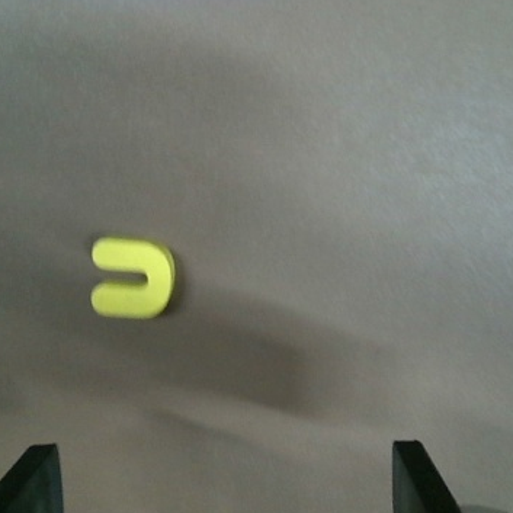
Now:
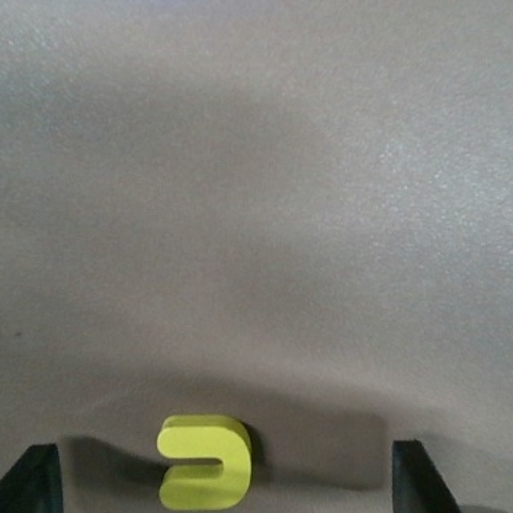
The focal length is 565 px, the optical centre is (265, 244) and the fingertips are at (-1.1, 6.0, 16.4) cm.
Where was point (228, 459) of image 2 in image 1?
[152, 274]
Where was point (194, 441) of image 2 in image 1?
[124, 254]
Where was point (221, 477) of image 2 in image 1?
[145, 290]
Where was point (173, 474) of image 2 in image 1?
[104, 285]
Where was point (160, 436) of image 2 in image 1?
[96, 248]
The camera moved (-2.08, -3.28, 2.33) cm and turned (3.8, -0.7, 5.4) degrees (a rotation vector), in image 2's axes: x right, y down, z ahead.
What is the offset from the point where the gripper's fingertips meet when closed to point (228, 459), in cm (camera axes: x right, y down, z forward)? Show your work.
Same point in image 1: (152, 274)
Lens distortion: small
Without the rotation = (152, 274) rotated by (-3.8, 0.7, -5.4) degrees = (164, 322)
Parallax in y = 322 - 459 = -137 px
Pixels from centre = 322 - 244 = 78 px
Depth = (focal length × move down - pixels from centre × move ahead) / parallax = (565 × (-3.28) - 78 × 2.33) / (-137) = (-1853.2 - 181.74) / (-137) = -2034.94 / (-137) = 14.9 cm
Right of the camera = (x - centre x) × depth / focal length = (228 - 265) × 14.9 / 565 = -1.0 cm
Down from the camera = (y - centre y) × depth / focal length = (459 - 244) × 14.9 / 565 = 5.7 cm
Offset = (right, down, depth) - fingertips = (-1.0, 5.7, 14.9) - (-1.1, 6.0, 16.4) = (0.1, -0.3, -1.5) cm
If I closed now, would that point be between the fingertips? yes
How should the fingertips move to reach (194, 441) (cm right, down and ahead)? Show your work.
Same point in image 1: (124, 254)
Lens distortion: small
Without the rotation = (124, 254) rotated by (-3.8, 0.7, -5.4) degrees = (134, 304)
Parallax in y = 304 - 441 = -137 px
Pixels from centre = 304 - 244 = 60 px
Depth = (focal length × move down - pixels from centre × move ahead) / parallax = (565 × (-3.28) - 60 × 2.33) / (-137) = (-1853.2 - 139.8) / (-137) = -1993 / (-137) = 14.5 cm
Right of the camera = (x - centre x) × depth / focal length = (194 - 265) × 14.5 / 565 = -1.8 cm
Down from the camera = (y - centre y) × depth / focal length = (441 - 244) × 14.5 / 565 = 5.1 cm
Offset = (right, down, depth) - fingertips = (-1.8, 5.1, 14.5) - (-1.1, 6.0, 16.4) = (-0.7, -0.9, -1.9) cm
If I closed now, would that point be between the fingertips? maybe
